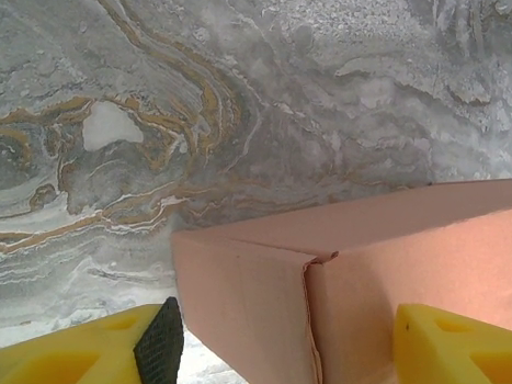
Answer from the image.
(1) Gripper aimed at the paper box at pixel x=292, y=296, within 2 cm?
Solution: Yes.
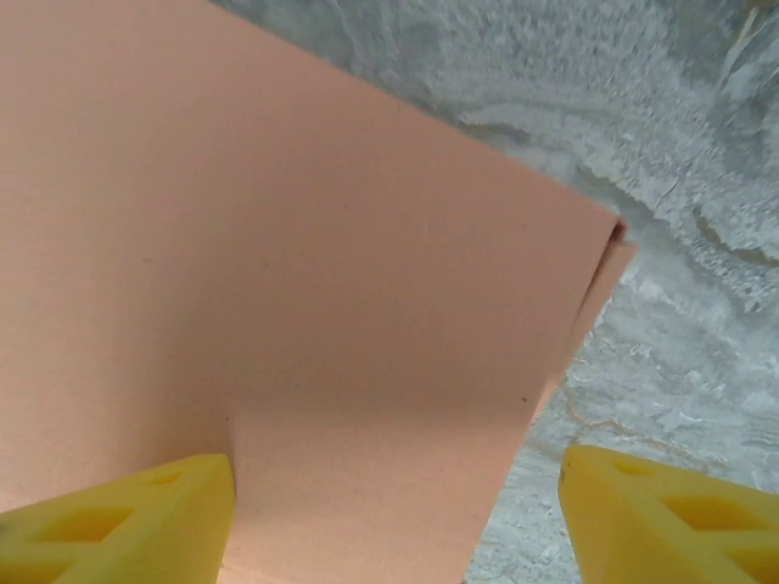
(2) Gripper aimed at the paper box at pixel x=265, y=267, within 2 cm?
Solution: No.
